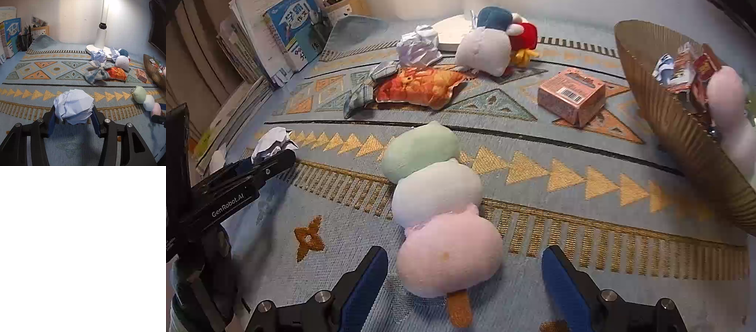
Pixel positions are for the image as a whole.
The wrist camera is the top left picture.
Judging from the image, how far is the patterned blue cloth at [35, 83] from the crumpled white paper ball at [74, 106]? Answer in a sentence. The actual distance between the patterned blue cloth at [35, 83] and the crumpled white paper ball at [74, 106] is close to 134 millimeters.
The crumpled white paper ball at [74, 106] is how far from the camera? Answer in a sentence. Along the camera's viewing axis, the crumpled white paper ball at [74, 106] is 89 millimeters out.
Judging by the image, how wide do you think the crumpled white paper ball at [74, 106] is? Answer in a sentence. A grasp on the crumpled white paper ball at [74, 106] requires a jaw opening of about 50 millimeters.
